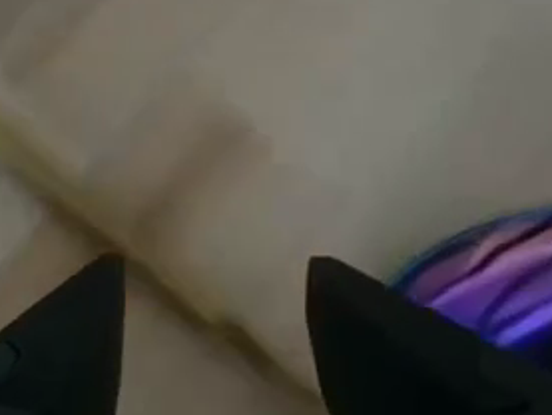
Of the spot at (361, 104) and the spot at (70, 252), the one in front from the camera's view is the spot at (70, 252).
The spot at (134, 408) lies at roughly 0.121 metres from the camera.
The direct distance between the spot at (134, 408) and the spot at (70, 252) works out to 0.032 metres.
Weighing the spot at (529, 344) against the spot at (385, 200) for camera distance, the nearer is the spot at (529, 344).
Along the camera's viewing axis, the spot at (248, 306) is 0.130 metres out.
The distance between the lens and the spot at (176, 266) is 0.126 metres.
The distance from the spot at (385, 200) to the spot at (529, 344) is 0.038 metres.
